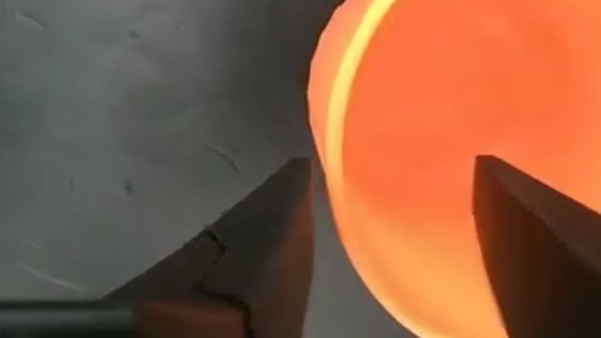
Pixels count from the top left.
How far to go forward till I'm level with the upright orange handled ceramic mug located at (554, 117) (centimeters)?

4.7 cm

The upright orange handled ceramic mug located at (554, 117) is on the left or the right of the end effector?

right

